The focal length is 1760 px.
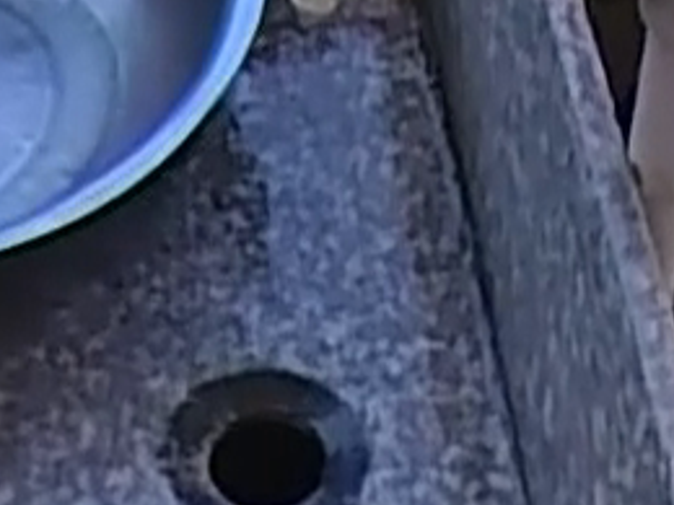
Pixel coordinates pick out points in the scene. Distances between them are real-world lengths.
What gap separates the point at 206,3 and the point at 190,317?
172 millimetres

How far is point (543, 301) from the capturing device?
0.695 meters

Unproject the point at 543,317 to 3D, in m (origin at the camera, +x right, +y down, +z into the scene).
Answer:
(0.081, 0.025, 0.691)

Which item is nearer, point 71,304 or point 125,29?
point 71,304

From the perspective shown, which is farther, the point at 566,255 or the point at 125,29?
the point at 125,29

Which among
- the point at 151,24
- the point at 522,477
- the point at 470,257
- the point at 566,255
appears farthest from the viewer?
the point at 151,24

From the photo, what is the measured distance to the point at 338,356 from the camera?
0.792m

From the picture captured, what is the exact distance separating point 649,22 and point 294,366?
28.8cm

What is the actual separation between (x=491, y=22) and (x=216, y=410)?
8.22 inches

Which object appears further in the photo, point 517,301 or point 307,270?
point 307,270

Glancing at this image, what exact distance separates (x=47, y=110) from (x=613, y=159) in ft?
1.256

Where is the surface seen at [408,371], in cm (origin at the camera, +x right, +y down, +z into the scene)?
(3.2, 5.3, 78.6)

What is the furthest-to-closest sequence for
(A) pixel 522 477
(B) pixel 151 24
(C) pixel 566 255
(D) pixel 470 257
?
1. (B) pixel 151 24
2. (D) pixel 470 257
3. (A) pixel 522 477
4. (C) pixel 566 255

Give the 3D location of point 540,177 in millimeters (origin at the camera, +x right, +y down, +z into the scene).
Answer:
(81, -30, 704)

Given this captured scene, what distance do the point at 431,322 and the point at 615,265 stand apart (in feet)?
0.759

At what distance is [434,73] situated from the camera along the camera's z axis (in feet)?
3.040

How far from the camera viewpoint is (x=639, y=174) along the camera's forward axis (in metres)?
0.606

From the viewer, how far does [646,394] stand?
0.551 m

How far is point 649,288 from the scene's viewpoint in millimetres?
565

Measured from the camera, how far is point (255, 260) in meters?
0.823

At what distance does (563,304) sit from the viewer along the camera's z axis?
653 millimetres

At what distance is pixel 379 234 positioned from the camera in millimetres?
834

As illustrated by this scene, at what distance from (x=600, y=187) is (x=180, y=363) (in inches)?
9.94
